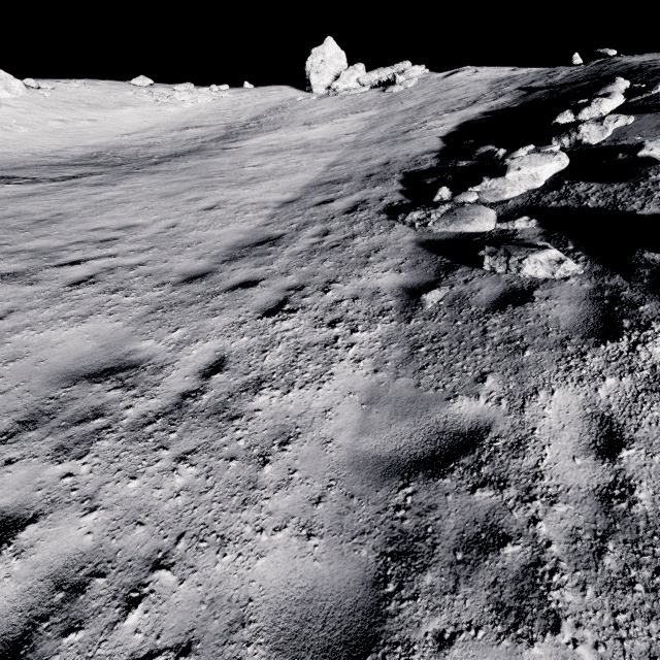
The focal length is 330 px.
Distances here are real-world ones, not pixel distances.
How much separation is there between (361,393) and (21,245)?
906 cm

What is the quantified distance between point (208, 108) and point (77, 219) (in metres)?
20.2

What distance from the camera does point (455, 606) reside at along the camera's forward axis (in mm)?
2209

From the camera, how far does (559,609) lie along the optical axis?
2.13m

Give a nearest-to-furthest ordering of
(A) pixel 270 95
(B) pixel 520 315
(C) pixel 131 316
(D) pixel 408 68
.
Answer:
(B) pixel 520 315 < (C) pixel 131 316 < (D) pixel 408 68 < (A) pixel 270 95

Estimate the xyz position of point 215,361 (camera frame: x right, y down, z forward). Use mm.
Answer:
(-1492, 408, 4281)

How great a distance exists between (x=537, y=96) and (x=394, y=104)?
23.3 ft

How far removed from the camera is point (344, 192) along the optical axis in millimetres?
9125

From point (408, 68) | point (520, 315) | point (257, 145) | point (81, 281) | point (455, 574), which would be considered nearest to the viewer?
point (455, 574)

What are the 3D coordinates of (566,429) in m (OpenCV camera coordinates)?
(2.15, 0.90, 3.00)

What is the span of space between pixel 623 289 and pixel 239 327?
4945 mm

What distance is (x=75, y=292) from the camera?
5938 mm

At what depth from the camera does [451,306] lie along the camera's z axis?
4578 mm

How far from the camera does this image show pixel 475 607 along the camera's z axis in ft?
7.19

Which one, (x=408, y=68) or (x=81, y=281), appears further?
(x=408, y=68)

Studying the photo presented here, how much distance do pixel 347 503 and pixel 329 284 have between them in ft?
11.3

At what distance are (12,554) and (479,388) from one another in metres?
4.32

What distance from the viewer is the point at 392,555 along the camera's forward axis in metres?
2.49

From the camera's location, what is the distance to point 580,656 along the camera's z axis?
6.42ft

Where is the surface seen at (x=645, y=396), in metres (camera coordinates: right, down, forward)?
(2.91, 0.61, 3.04)

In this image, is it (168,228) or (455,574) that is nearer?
(455,574)

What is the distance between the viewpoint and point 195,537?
2.67 meters

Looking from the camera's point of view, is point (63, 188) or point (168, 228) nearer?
point (168, 228)
